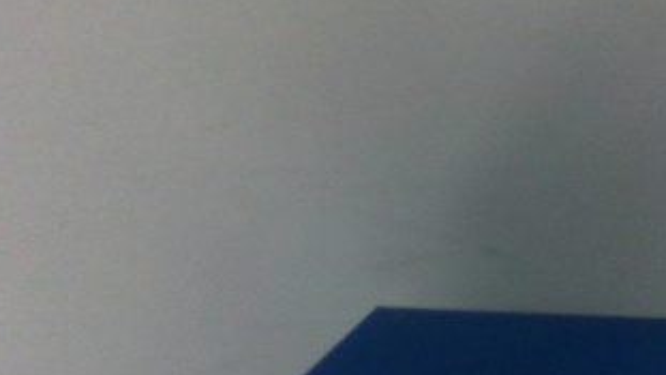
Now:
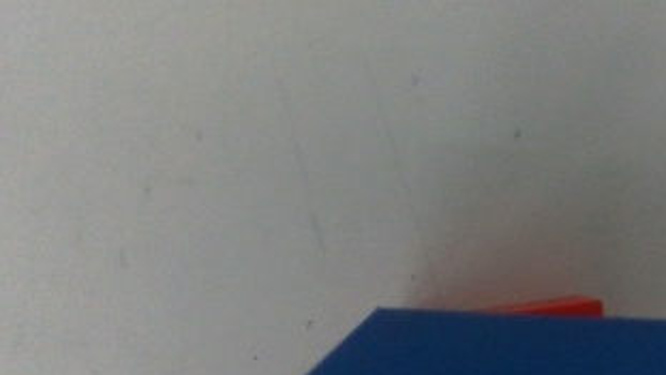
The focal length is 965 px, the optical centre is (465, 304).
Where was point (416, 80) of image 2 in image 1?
out of view
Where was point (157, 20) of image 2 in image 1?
out of view
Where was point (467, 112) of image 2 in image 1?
out of view
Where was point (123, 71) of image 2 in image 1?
out of view
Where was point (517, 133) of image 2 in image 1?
out of view
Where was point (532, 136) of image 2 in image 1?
out of view
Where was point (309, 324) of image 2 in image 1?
out of view
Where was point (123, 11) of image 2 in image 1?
out of view
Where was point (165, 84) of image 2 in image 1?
out of view
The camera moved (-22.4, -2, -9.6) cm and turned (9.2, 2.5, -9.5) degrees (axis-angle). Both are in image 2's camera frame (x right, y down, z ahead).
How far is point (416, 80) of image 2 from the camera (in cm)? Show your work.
Same point in image 1: out of view, so can't triangulate
Estimated depth ≈ 24.6 cm
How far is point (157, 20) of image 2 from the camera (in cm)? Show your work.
Same point in image 1: out of view, so can't triangulate
Estimated depth ≈ 24.4 cm
